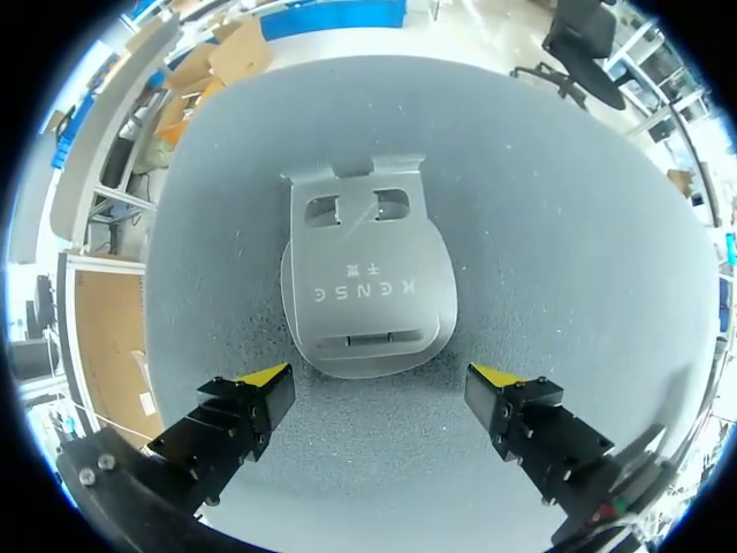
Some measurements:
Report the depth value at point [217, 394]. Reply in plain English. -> Estimated at 6.2cm.
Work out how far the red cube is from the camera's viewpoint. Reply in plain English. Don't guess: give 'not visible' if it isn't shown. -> not visible
